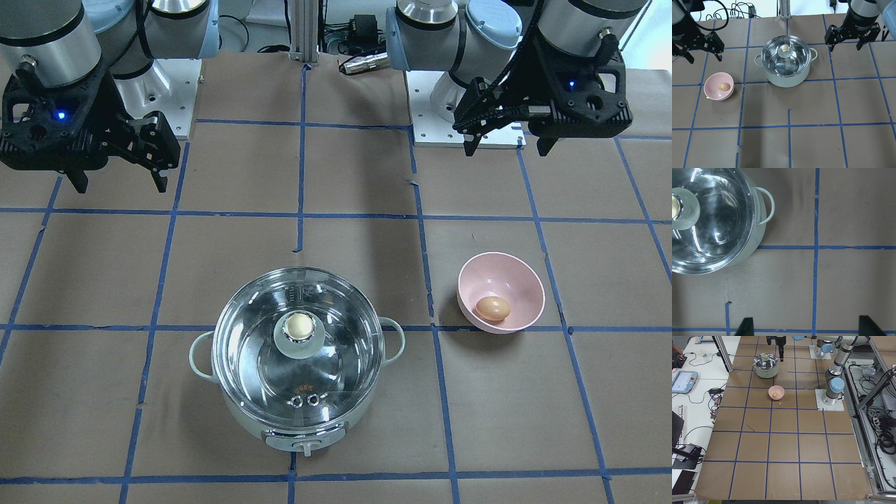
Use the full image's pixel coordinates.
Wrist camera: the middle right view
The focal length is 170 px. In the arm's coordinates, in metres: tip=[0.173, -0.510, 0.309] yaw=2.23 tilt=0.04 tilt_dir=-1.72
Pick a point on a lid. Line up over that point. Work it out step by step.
Lid: at (720, 216)
Going straight down, the gripper lands at: (800, 271)
Error right in the picture ≈ -0.187 m
Error up in the picture ≈ 0.140 m
Picture right, in the arm's axes = (cos(yaw), sin(yaw)) = (cos(2.23), sin(2.23)) = (-0.612, 0.790)
Picture up, in the arm's axes = (-sin(yaw), cos(yaw)) = (-0.790, -0.612)
Move = error right × picture right + error up × picture up = -0.187 × (-0.612, 0.790) + 0.140 × (-0.790, -0.612) = (0.004, -0.233) m
Target = tip + move = (0.173, -0.510) + (0.004, -0.233) = (0.177, -0.743) m
Length of the move = √(0.004² + (-0.233)²) = 0.233 m
Lined up before the move (within 0.02 m)? 0.233 ≥ 0.02, so no
